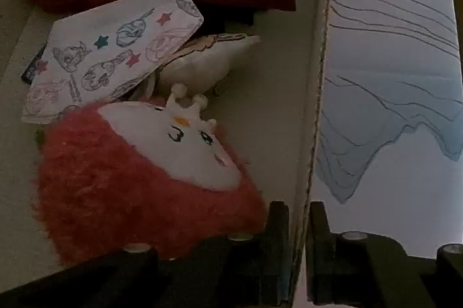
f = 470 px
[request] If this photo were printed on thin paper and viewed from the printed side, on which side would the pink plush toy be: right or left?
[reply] left
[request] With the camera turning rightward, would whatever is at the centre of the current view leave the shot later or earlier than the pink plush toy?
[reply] later
